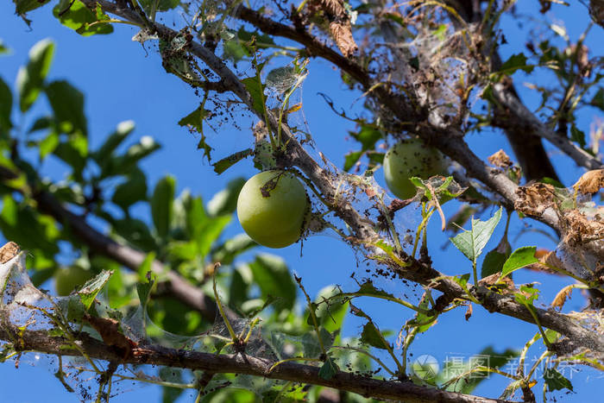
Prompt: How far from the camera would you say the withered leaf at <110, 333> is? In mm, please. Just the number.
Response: 482

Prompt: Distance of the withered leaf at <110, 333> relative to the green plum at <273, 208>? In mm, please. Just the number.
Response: 121

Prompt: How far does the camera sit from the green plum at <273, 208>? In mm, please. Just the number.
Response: 526

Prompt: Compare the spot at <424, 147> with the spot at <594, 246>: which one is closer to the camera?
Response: spot at <594, 246>

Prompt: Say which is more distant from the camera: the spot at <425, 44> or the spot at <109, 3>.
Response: spot at <425, 44>

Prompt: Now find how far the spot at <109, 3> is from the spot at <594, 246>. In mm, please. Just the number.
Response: 333

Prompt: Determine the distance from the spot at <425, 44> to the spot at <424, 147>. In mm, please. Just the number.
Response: 125

